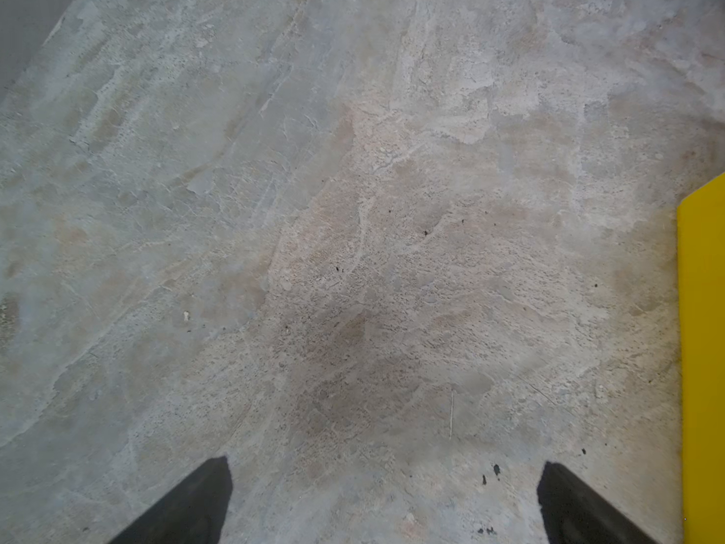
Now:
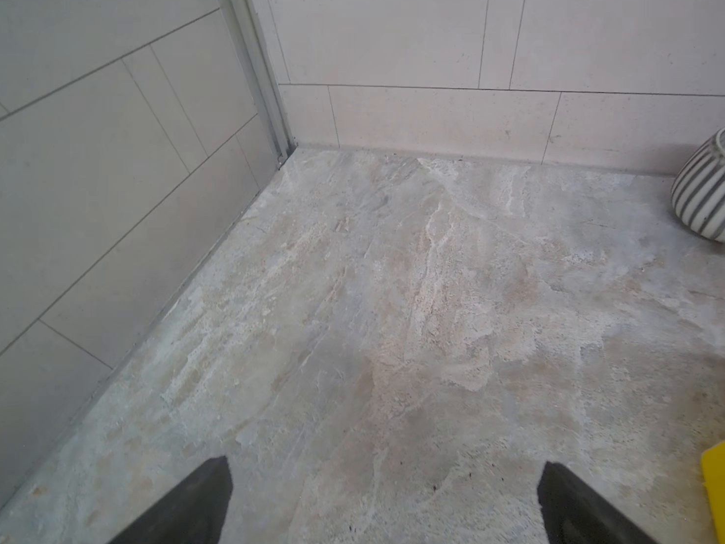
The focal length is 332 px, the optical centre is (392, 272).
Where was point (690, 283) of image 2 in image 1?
[705, 46]
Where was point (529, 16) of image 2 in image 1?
out of view
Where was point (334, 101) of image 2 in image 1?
out of view
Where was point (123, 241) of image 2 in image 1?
out of view
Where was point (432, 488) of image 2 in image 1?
[424, 233]
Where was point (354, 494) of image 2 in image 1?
[340, 238]
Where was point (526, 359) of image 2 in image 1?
[527, 114]
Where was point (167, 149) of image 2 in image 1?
out of view
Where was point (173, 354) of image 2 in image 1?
[72, 91]
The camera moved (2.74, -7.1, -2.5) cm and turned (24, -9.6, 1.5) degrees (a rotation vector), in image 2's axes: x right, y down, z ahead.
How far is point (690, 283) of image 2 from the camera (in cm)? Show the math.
Match in image 1: (705, 46)
Lens distortion: small, but non-square pixels can throw off triangulation
Estimated depth ~ 28.8 cm
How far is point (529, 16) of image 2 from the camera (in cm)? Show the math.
Match in image 1: out of view, so can't triangulate
Estimated depth ~ 33.5 cm
